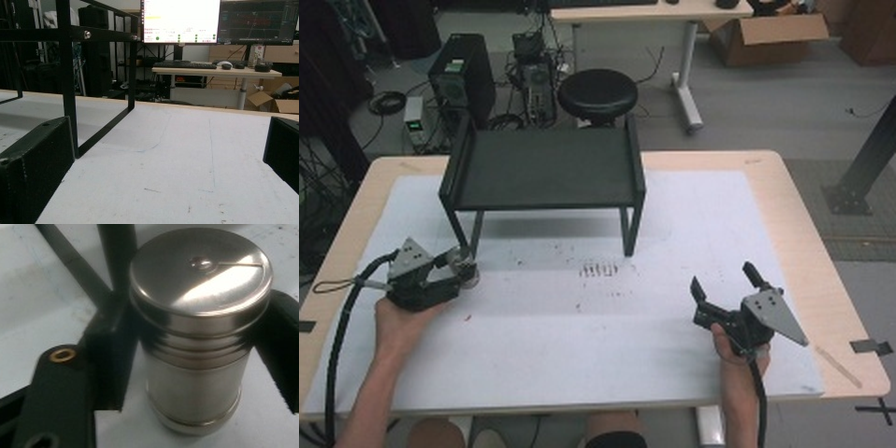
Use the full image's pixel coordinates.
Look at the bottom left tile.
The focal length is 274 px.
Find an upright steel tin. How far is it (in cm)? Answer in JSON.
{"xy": [199, 336], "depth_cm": 6.6}
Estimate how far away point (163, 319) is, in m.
0.07
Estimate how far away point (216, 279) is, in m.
0.07
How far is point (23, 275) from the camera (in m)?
0.20
